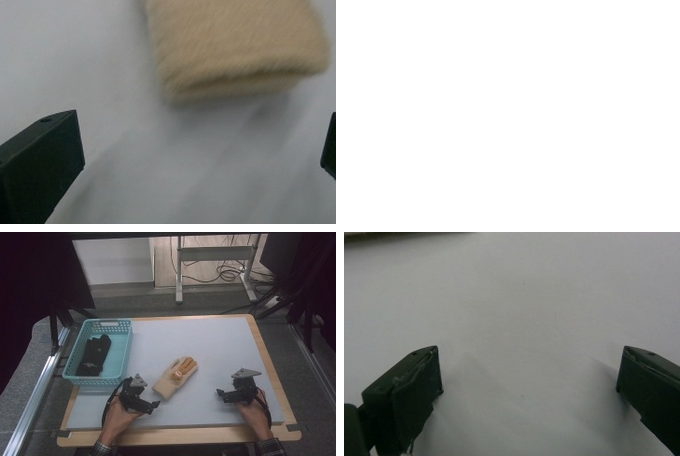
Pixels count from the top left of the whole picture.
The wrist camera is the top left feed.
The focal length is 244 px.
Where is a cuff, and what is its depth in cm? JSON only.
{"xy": [236, 42], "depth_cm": 9.6}
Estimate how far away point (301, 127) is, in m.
0.13
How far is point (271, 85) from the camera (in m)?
0.11
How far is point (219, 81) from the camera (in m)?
0.10
